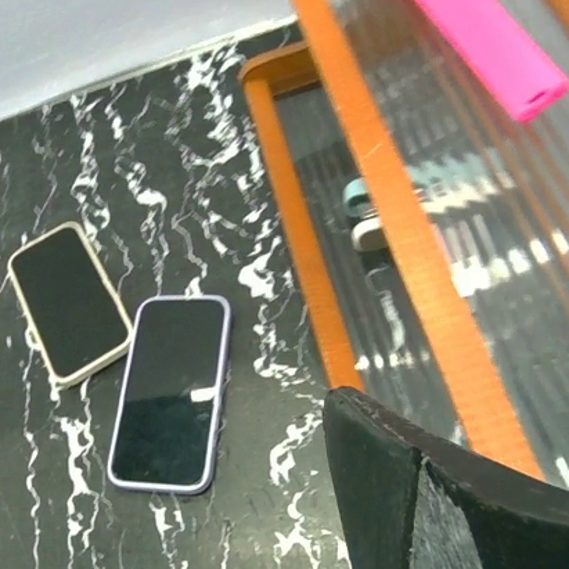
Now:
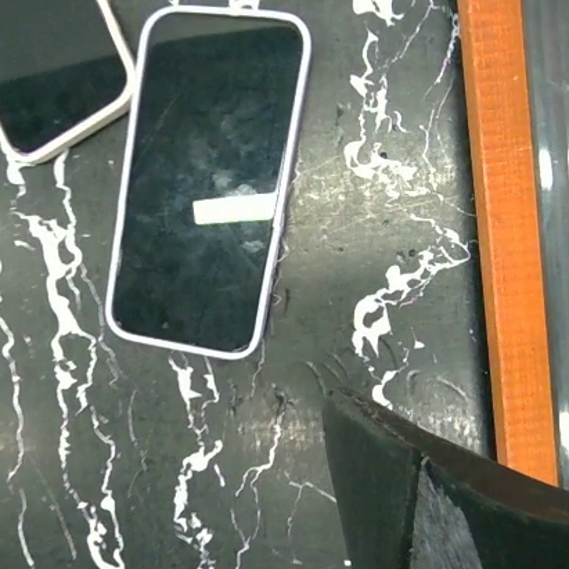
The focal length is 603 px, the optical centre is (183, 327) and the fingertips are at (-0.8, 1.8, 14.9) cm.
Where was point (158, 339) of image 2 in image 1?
[142, 482]
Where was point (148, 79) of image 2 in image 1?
[140, 332]
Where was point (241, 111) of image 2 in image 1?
[192, 344]
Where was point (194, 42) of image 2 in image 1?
[166, 313]
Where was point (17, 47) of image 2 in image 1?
[65, 321]
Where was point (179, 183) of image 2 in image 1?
[157, 383]
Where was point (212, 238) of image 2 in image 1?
[177, 414]
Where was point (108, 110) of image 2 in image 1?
[116, 350]
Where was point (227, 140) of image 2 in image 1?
[186, 358]
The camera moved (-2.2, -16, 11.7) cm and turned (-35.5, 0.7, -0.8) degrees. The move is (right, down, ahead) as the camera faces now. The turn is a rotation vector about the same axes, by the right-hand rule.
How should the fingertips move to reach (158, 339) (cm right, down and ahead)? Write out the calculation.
In image 1: (142, 482)
Lens distortion: small
Corrected for the turn = (142, 482) rotated by (35.5, -0.7, 0.8) degrees = (133, 94)
Shift in y = 94 - 339 = -245 px
Pixels from centre = 94 - 327 = -233 px
Depth = (focal length * move down - pixels from centre * move ahead) / shift = (603 * (-16) - (-233) * 11.7) / (-245) = (-9648 - (-2726.1)) / (-245) = -6921.9 / (-245) = 28.3 cm
Right of the camera = (x - centre x) * depth / focal length = (158 - 183) * 28.3 / 603 = -1.2 cm
Down from the camera = (y - centre y) * depth / focal length = (339 - 327) * 28.3 / 603 = 0.6 cm
From the fingertips = (right, down, depth) - fingertips = (-1.2, 0.6, 28.3) - (-0.8, 1.8, 14.9) = (-0.4, -1.2, 13.4) cm
If I closed now, would that point be between the fingertips? no
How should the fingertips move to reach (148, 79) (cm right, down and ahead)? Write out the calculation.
In image 1: (140, 332)
Lens distortion: small
Corrected for the turn = (140, 332) rotated by (35.5, -0.7, 0.8) degrees = (125, -97)
Shift in y = -97 - 79 = -176 px
Pixels from centre = -97 - 327 = -424 px
Depth = (focal length * move down - pixels from centre * move ahead) / shift = (603 * (-16) - (-424) * 11.7) / (-176) = (-9648 - (-4960.8)) / (-176) = -4687.2 / (-176) = 26.6 cm
Right of the camera = (x - centre x) * depth / focal length = (148 - 183) * 26.6 / 603 = -1.5 cm
Down from the camera = (y - centre y) * depth / focal length = (79 - 327) * 26.6 / 603 = -10.9 cm
From the fingertips = (right, down, depth) - fingertips = (-1.5, -10.9, 26.6) - (-0.8, 1.8, 14.9) = (-0.7, -12.7, 11.7) cm
If I closed now, would that point be between the fingertips? no
